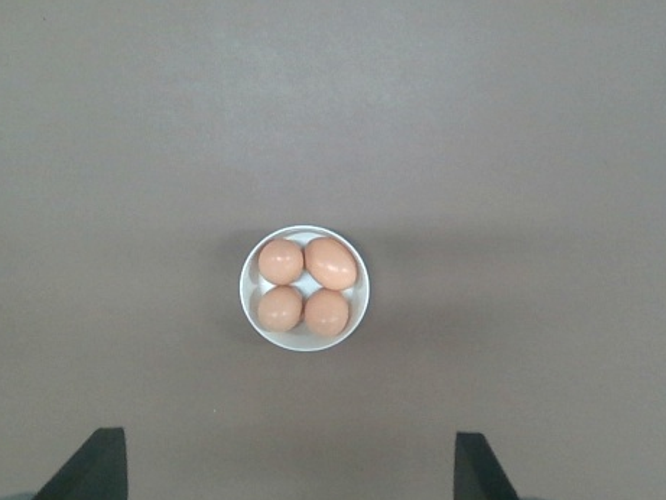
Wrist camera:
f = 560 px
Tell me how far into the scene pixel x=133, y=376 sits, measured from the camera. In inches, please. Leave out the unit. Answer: 23.0
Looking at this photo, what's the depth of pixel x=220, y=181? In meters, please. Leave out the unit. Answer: 0.545
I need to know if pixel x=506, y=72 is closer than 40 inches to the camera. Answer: yes
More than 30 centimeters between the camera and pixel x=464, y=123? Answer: yes
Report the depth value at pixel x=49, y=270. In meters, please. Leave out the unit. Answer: 0.563
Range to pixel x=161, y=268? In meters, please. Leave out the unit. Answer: 0.562
